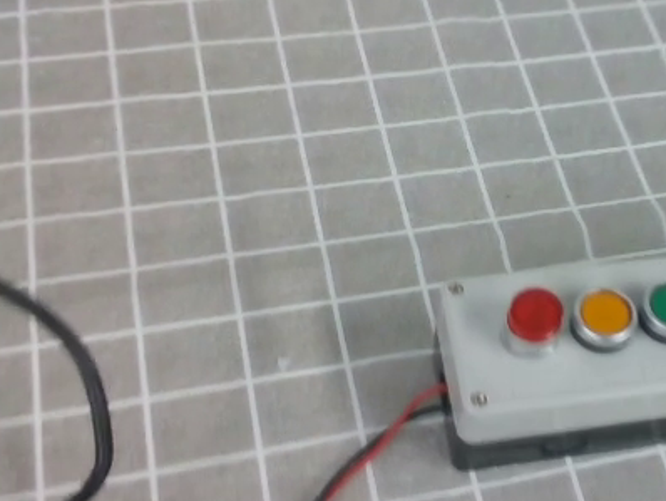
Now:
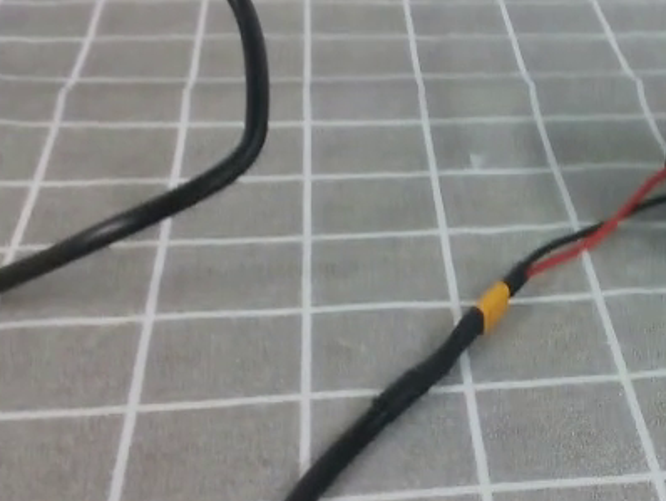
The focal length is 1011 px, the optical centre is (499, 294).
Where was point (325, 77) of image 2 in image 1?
[149, 266]
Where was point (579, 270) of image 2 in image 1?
[364, 482]
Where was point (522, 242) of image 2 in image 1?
[322, 454]
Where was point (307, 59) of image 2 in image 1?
[130, 243]
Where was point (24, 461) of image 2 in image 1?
out of view
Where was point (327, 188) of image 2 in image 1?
[163, 410]
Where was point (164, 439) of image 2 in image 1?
out of view
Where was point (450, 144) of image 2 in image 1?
[262, 342]
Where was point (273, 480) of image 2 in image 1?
out of view
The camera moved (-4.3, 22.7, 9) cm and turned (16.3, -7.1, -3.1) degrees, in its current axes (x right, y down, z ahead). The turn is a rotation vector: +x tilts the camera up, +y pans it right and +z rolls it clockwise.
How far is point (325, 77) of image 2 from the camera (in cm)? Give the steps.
Same point in image 1: (149, 266)
Lens distortion: small
Corrected for the turn = (149, 266) rotated by (-16.3, 7.1, 3.1) degrees = (271, 540)
Disparity in y = 540 - 77 = 463 px
Pixels from centre = 540 - 294 = 246 px
Depth = (focal length * move down - pixels from centre * move ahead) / disparity = (1011 * 22.7 - 246 * 9) / 463 = (22949.7 - 2214) / 463 = 20735.7 / 463 = 44.8 cm
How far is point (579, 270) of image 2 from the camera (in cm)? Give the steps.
Same point in image 1: (364, 482)
Lens distortion: small
Corrected for the turn = (364, 482) rotated by (-16.3, 7.1, 3.1) degrees = (465, 797)
Disparity in y = 797 - 270 = 527 px
Pixels from centre = 797 - 294 = 503 px
Depth = (focal length * move down - pixels from centre * move ahead) / disparity = (1011 * 22.7 - 503 * 9) / 527 = (22949.7 - 4527) / 527 = 18422.7 / 527 = 35.0 cm
